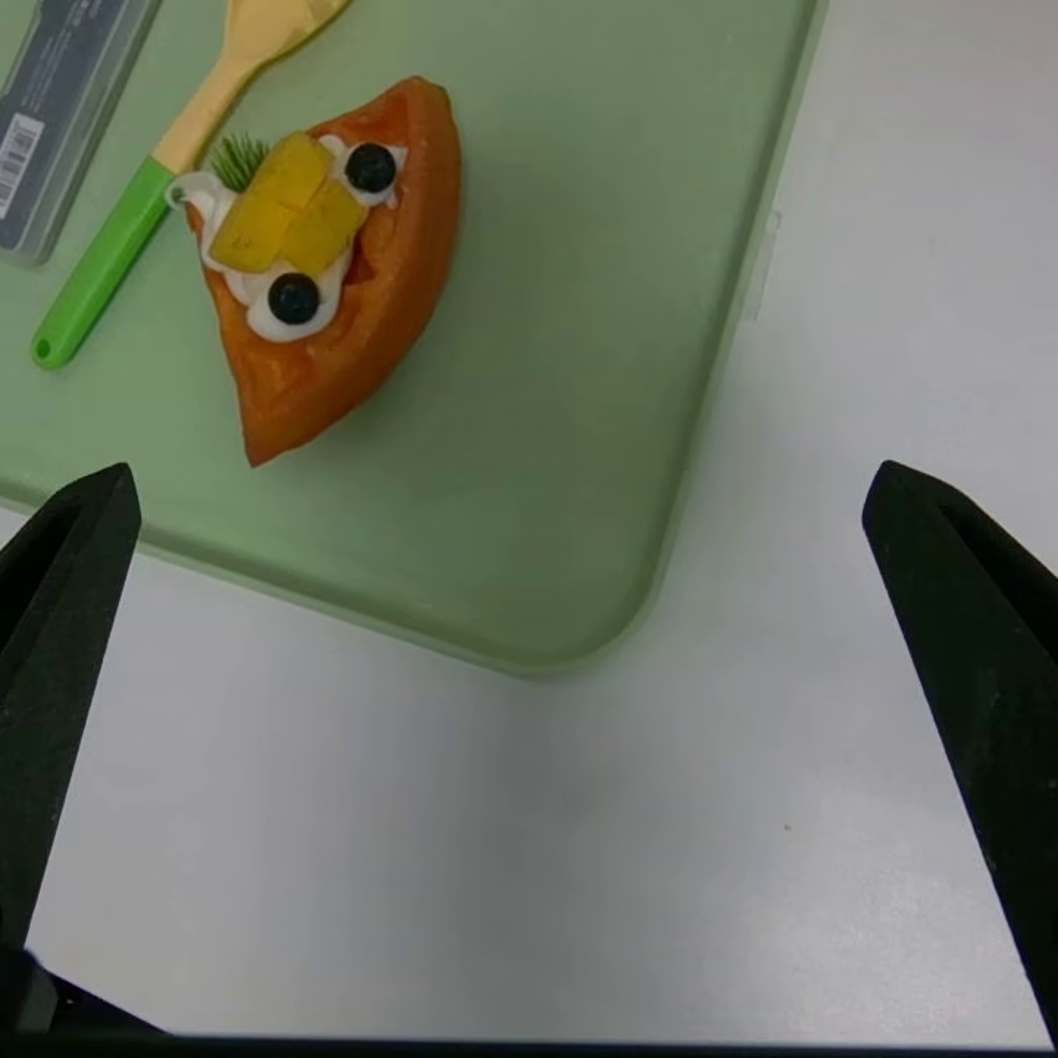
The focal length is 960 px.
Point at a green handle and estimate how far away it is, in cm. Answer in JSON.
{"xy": [131, 222], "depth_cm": 30.2}
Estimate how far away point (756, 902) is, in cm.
24.7
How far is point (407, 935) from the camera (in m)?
0.274
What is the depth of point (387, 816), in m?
0.278
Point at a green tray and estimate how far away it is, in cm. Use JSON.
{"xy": [463, 523], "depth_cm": 27.6}
